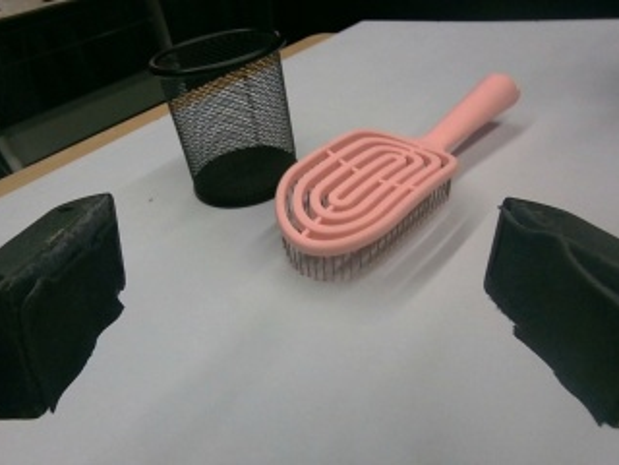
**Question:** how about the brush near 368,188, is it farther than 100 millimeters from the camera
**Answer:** Yes.

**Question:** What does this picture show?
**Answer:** A pink hairbrush lies bristles-down on a white tabletop beside an empty black mesh cup, with two dark gripper fingers at the sides of the view.

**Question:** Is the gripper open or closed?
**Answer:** The gripper is open.

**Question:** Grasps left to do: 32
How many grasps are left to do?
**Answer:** 32 grasps

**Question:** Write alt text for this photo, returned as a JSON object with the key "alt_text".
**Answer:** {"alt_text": "A pink hairbrush and a black mesh cup on a white table, seen between two dark gripper fingers."}

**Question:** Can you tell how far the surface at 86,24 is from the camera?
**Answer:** 1602 millimeters.

